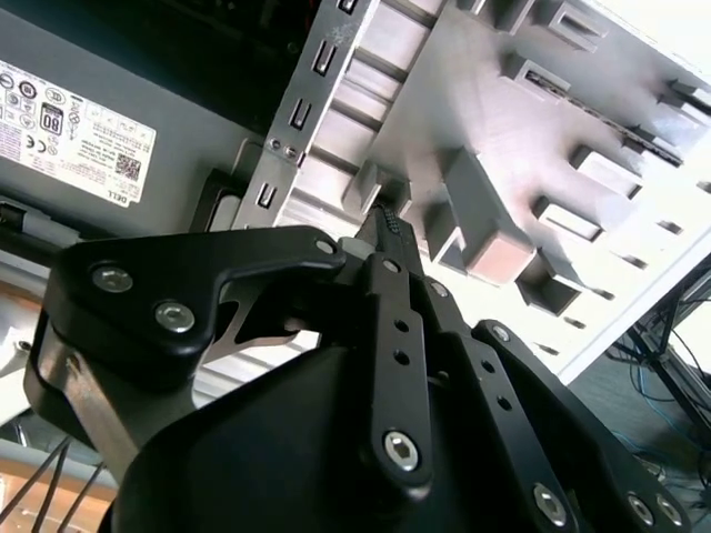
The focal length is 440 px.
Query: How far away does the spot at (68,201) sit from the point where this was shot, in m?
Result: 0.20 m.
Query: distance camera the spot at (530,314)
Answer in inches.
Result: 17 in.
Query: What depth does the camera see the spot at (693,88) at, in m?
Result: 0.29 m.
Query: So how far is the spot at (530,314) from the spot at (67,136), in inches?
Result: 15 in.
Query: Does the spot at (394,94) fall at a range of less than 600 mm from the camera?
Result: Yes.
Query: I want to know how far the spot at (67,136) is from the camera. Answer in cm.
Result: 19 cm.
